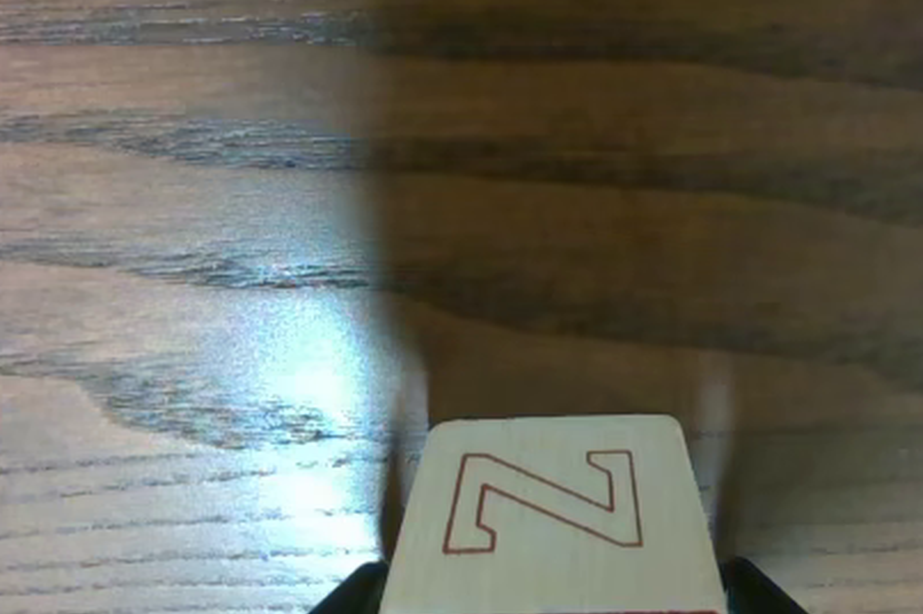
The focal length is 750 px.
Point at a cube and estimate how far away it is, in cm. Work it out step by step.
Pixel: (555, 599)
Opposite edges: (385, 588), (720, 588)
Span in pixels = 720 - 385 = 335 px
Actual span ~ 3.1 cm
Distance from the camera = focal length * actual span / span in pixels = 750 * 3.1 / 335 = 6.9 cm
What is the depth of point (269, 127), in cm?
7.4
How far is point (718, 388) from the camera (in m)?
0.086
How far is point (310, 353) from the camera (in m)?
0.085
